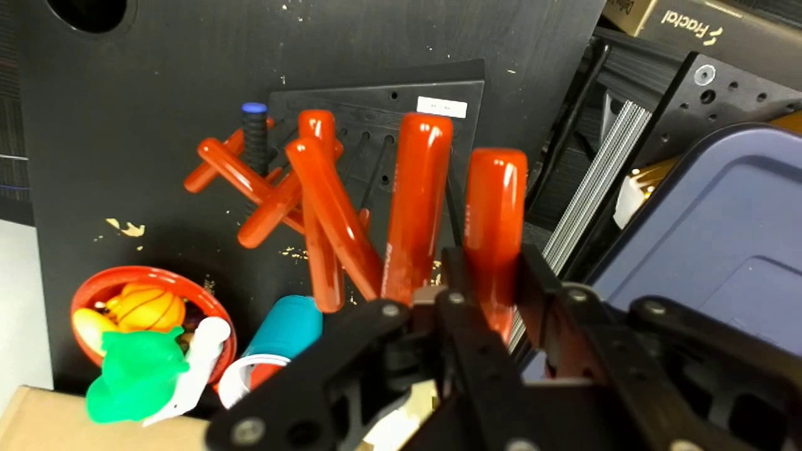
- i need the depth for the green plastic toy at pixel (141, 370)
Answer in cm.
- 42.5cm.
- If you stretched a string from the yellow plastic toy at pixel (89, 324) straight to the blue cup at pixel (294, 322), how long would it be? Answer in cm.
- 20.7cm.
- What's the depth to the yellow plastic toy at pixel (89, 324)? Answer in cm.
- 47.4cm.
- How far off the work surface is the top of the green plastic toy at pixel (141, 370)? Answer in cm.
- 14.3cm.
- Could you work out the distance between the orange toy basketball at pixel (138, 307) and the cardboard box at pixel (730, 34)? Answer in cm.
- 66.2cm.
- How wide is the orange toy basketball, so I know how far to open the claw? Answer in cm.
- 4.6cm.
